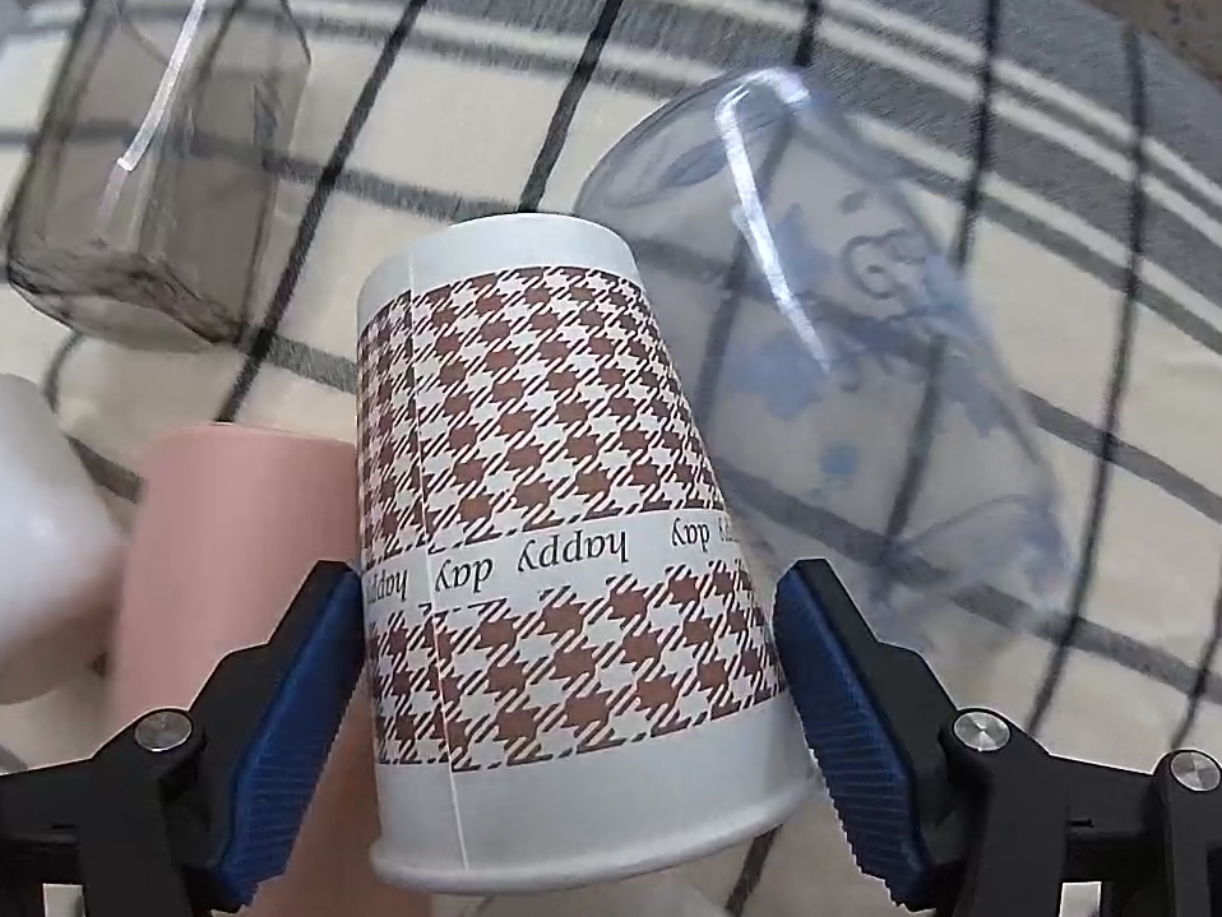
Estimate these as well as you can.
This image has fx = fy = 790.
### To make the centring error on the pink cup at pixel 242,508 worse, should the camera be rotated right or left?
Right.

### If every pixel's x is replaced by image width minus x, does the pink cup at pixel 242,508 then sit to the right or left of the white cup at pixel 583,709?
Right.

